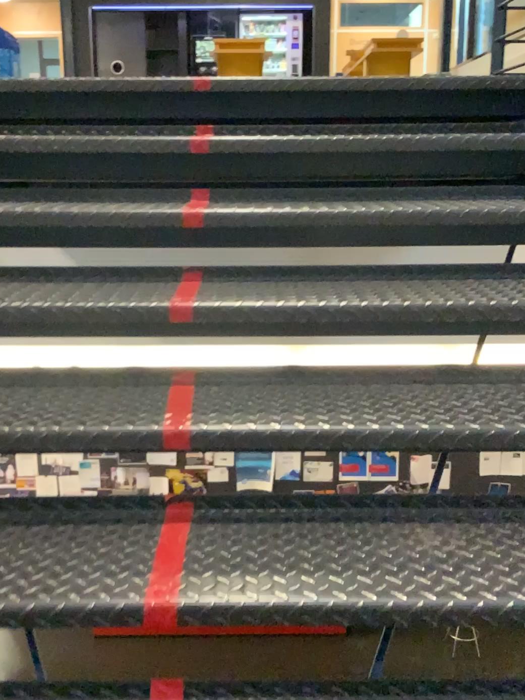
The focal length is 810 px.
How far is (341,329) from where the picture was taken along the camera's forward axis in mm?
1742

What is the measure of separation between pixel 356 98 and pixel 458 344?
41.6 inches

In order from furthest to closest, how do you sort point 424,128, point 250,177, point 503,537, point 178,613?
point 424,128
point 250,177
point 503,537
point 178,613

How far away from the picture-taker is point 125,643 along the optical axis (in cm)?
121

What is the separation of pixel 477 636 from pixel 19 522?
0.79 meters

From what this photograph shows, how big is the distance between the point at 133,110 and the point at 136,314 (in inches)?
40.3

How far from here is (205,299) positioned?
1.73m

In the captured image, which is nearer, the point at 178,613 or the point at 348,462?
the point at 178,613

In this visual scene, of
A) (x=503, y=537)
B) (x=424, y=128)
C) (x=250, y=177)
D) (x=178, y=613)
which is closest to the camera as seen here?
(x=178, y=613)

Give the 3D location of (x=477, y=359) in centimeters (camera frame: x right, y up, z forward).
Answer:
(46, -2, 175)

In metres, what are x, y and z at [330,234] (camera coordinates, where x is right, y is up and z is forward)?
(0.17, 0.29, 2.06)

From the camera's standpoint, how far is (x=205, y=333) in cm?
179

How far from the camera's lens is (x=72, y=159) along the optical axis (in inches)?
90.4

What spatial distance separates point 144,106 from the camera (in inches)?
98.4

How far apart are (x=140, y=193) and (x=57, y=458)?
3.24 ft

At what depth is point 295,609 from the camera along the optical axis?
1187 mm

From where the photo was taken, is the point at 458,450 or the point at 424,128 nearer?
the point at 458,450

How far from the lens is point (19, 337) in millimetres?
1759

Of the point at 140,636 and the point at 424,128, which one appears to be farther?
the point at 424,128

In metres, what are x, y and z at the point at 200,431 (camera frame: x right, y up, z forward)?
(-0.11, -0.15, 1.43)

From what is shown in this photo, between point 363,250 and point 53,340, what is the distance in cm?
78

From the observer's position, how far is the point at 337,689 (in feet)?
4.02

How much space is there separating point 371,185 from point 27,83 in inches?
44.3
